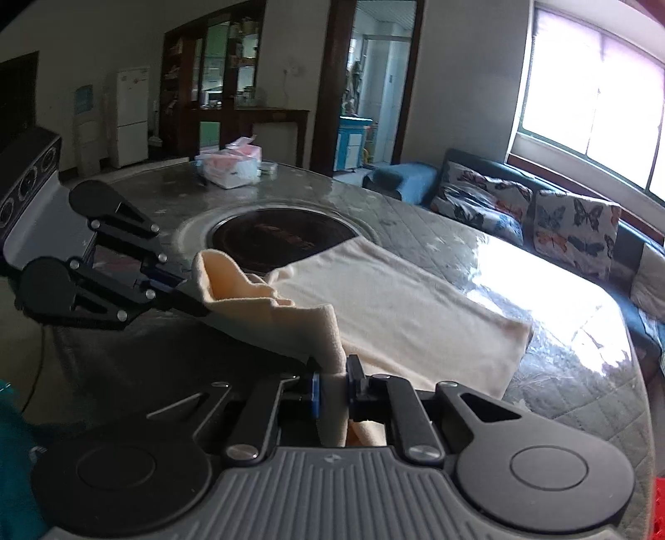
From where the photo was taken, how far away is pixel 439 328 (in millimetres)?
320

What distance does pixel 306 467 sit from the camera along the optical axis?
0.054 metres

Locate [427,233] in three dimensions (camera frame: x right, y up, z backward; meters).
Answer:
(0.177, 0.101, -0.551)

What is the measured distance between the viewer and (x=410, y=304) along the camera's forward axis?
351mm

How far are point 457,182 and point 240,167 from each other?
1603 mm

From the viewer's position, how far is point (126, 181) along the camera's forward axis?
67.3cm

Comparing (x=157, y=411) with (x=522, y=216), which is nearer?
(x=157, y=411)

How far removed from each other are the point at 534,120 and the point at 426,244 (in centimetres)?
265.4

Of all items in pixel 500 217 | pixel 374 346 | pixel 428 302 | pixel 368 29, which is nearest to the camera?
pixel 374 346

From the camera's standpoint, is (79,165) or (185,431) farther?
(79,165)

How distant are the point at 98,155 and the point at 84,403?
4.730 m

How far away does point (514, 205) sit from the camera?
1.659 metres

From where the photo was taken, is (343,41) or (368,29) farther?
(368,29)

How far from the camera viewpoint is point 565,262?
1.475 meters

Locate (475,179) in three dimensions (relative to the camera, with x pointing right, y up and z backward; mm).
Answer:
(915, 696, -1746)

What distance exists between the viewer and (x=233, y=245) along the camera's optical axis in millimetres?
437

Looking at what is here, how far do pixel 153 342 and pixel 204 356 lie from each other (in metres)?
0.057

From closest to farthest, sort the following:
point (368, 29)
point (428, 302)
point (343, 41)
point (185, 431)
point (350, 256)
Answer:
point (185, 431), point (428, 302), point (350, 256), point (343, 41), point (368, 29)

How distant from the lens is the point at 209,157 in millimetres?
649

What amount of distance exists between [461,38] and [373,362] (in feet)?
7.836

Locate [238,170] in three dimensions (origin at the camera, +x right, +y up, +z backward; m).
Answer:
(-0.208, 0.261, -0.632)

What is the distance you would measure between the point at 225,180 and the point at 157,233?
0.458 m

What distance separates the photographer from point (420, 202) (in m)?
1.765
